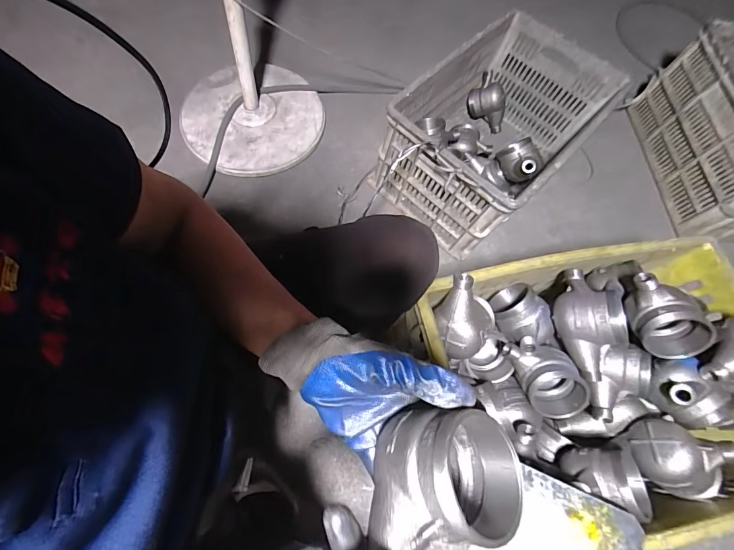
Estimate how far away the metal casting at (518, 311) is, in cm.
62.7
